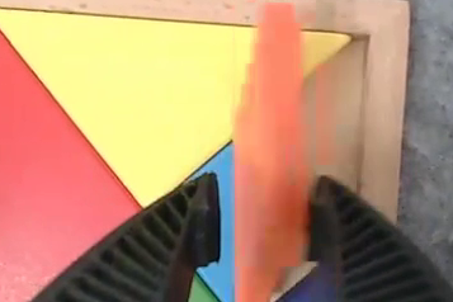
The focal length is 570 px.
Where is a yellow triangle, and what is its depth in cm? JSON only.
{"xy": [149, 88], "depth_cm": 14.8}
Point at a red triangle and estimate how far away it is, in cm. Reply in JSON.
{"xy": [42, 198], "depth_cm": 14.7}
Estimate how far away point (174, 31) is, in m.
0.15
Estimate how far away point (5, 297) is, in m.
0.14
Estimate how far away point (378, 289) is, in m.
0.09
